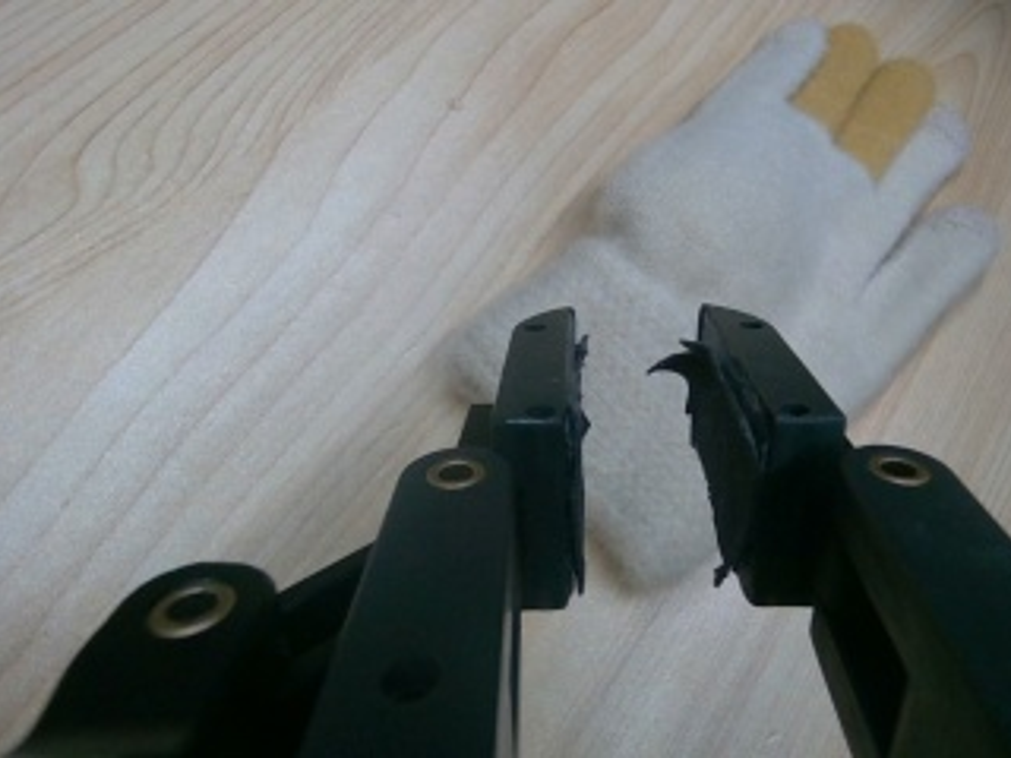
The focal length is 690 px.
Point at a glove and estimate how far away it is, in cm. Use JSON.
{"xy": [756, 219], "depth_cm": 17.0}
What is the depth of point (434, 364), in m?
0.166
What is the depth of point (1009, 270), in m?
0.227
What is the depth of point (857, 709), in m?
0.070
